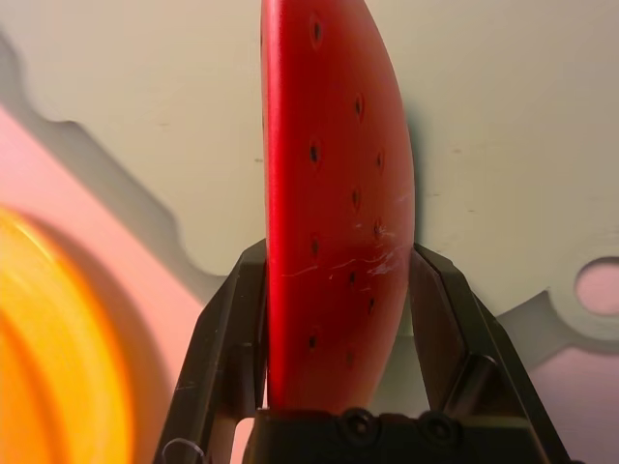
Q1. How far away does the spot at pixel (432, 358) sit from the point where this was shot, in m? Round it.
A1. Somewhere near 0.10m.

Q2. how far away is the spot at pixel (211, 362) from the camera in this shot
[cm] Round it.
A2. The camera is 8cm from the spot at pixel (211, 362).

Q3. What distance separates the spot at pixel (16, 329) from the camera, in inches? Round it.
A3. I'd estimate 8in.

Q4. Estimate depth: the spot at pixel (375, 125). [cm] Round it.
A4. Its depth is about 9cm.

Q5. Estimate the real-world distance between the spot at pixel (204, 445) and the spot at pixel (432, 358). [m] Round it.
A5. The distance is about 0.06m.

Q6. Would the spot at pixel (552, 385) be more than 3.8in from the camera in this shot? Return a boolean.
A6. true

